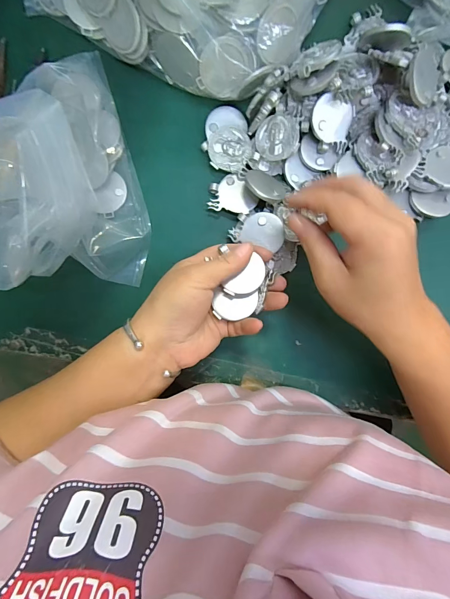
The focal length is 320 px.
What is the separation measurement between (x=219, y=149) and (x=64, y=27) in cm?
17.5

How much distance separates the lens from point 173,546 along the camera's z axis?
143 millimetres

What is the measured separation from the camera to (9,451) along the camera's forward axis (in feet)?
0.694

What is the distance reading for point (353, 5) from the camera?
0.971 feet

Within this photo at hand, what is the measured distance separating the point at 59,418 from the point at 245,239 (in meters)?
0.204

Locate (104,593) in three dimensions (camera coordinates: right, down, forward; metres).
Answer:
(-0.046, 0.113, 0.121)

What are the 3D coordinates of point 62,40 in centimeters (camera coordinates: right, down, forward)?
(-14.6, -23.4, 28.4)

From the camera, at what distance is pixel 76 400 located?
225mm

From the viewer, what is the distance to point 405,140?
273 millimetres

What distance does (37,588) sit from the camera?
11.9 cm

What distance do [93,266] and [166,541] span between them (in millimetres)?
212

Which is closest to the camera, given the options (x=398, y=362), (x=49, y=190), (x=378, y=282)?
(x=49, y=190)

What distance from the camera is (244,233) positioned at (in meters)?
0.288

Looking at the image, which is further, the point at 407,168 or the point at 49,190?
the point at 407,168

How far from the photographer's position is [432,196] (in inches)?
11.55

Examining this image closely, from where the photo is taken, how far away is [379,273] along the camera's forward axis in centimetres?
19.4

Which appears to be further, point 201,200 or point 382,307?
point 201,200

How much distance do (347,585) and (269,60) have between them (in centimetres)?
33.8

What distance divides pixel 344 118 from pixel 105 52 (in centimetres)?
22.5

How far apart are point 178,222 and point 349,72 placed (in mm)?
193

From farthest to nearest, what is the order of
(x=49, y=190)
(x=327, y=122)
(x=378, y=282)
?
1. (x=327, y=122)
2. (x=378, y=282)
3. (x=49, y=190)

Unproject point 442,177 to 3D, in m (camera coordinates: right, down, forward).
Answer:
(0.196, -0.110, 0.284)

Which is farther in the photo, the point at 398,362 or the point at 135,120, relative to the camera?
the point at 135,120
